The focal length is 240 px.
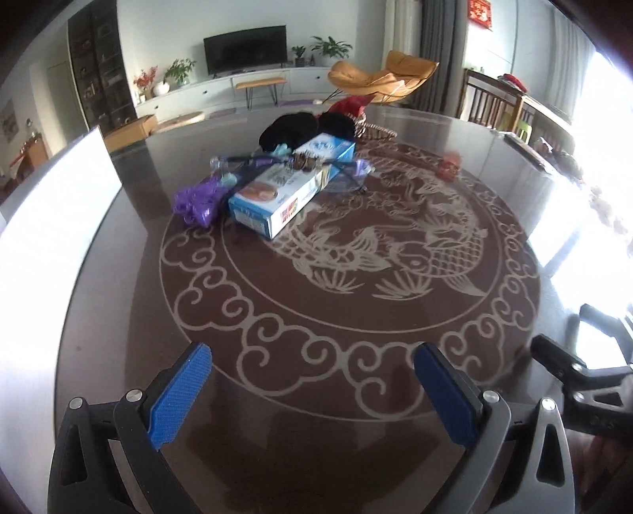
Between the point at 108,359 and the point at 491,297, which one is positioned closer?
the point at 108,359

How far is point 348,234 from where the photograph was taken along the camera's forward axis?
17.7 cm

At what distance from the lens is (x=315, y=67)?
188.3 cm

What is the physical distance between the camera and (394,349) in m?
0.12

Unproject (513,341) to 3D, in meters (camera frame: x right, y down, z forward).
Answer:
(0.141, 0.045, 0.119)

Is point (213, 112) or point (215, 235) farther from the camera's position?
point (213, 112)

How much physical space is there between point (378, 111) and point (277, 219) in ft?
1.25

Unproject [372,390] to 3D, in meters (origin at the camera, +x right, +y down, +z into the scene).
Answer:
(0.032, 0.059, 0.112)

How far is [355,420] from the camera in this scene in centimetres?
10.3

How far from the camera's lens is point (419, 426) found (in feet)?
0.32

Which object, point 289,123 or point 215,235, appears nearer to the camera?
point 215,235

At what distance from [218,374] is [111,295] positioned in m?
0.12

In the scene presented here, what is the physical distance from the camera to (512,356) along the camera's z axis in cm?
11.3

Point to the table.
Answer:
(396, 455)

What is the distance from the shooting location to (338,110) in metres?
0.24

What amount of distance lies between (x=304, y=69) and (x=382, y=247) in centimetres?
277.6

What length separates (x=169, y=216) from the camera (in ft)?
0.65

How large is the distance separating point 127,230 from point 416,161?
0.33 metres
